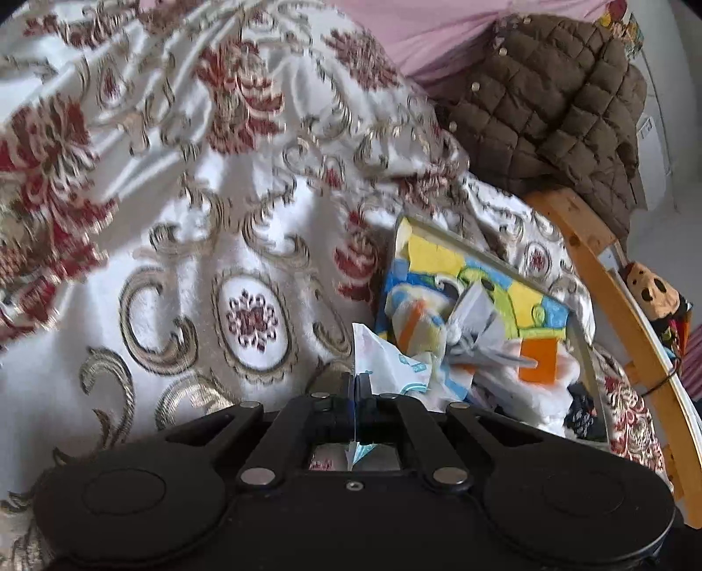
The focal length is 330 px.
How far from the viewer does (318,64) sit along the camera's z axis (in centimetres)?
39.0

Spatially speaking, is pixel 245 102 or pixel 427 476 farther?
pixel 245 102

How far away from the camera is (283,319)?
234 millimetres

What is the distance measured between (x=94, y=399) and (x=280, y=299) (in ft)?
0.503

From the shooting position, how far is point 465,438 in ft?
0.257

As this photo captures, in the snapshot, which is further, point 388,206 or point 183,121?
point 388,206

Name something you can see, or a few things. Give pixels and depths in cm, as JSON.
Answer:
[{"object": "satin bedspread", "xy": [246, 245], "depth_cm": 25.9}, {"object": "brown quilted jacket", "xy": [557, 101], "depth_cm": 60.9}]

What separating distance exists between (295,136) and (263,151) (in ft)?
0.204

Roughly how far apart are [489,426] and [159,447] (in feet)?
0.285

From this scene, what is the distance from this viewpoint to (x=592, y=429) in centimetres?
33.4

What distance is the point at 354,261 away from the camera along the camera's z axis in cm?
36.3

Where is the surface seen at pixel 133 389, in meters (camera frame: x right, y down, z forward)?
(-0.111, 0.043, 0.133)

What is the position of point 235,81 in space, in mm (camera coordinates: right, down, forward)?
(-151, -278, 323)

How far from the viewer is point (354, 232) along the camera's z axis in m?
0.407

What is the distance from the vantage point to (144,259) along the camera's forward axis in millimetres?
180

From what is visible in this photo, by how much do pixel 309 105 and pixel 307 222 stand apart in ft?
0.673

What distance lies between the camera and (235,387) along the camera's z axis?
177 mm

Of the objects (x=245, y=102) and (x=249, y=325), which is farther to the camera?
(x=245, y=102)
